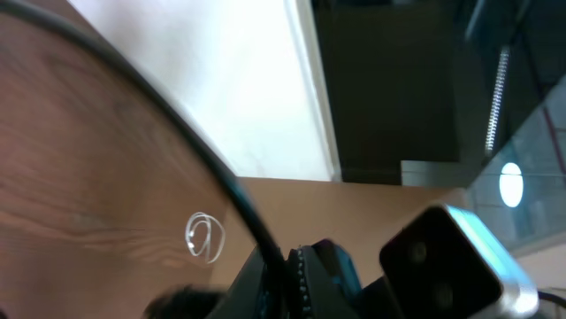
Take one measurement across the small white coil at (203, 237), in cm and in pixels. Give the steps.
Physical size ~ 13.0 cm
Edge pixels: (195, 255), (213, 218)
Size in pixels = sqrt((213 - 195)**2 + (255 - 218)**2) = 41 px
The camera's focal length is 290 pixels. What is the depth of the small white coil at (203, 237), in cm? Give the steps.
Depth = focal length * physical size / size in pixels = 290 * 13.0 / 41 = 92.0 cm
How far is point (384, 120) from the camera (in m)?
0.757
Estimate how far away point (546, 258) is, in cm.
152.6
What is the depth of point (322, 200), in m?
0.964
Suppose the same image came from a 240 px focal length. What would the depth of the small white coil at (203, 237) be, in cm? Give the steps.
Depth = focal length * physical size / size in pixels = 240 * 13.0 / 41 = 76.1 cm
